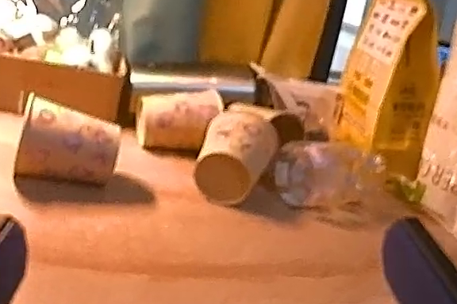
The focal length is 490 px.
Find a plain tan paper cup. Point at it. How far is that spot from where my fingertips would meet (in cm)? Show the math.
Where the fingertips would meet: pixel (198, 222), depth ≈ 13.1 cm
Plain tan paper cup: pixel (65, 143), depth ≈ 38.3 cm
Forward = object depth - fingertip depth = 38.3 - 13.1 = 25.2 cm
Right of the fingertips ≈ -10.8 cm
Down from the fingertips ≈ 0.4 cm
Straight-line distance = √(forward² + right² + down²) = √(25.2² + (-10.8)² + 0.4²) = 27.4 cm
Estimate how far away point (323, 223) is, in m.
0.438
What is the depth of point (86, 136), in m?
0.392
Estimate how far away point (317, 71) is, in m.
0.725
